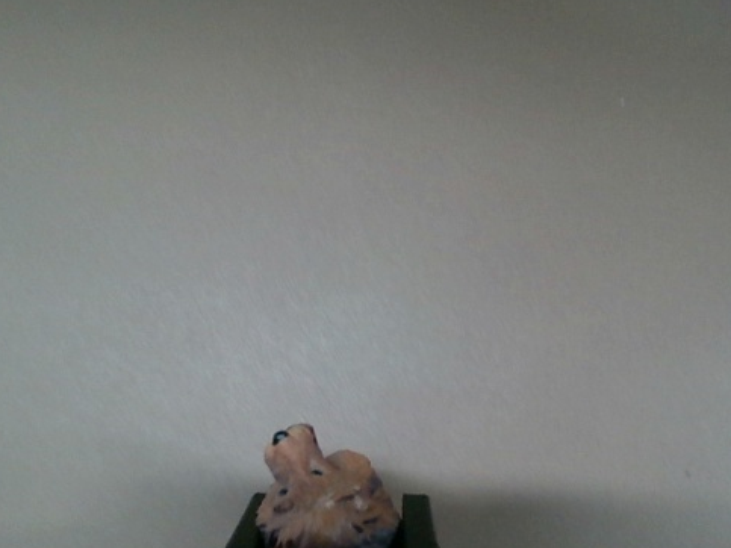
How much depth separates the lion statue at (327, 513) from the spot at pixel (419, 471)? Looks like 0.074 m.
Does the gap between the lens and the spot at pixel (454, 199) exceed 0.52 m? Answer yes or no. no
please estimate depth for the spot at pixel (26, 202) I'd say 0.217 m.
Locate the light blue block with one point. I don't see the light blue block anywhere in the frame.
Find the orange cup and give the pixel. I don't see the orange cup anywhere in the frame.
